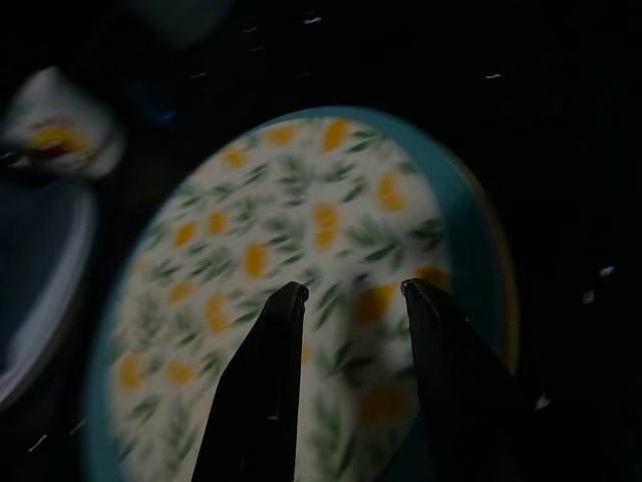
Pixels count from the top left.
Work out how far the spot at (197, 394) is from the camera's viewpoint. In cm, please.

17.8 cm.

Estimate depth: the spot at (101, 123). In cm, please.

36.3 cm.

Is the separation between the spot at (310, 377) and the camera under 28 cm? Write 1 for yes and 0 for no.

1

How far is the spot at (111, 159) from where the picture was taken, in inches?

14.9 in.

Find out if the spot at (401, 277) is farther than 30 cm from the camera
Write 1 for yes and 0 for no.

0

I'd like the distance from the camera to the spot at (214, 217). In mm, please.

226 mm.

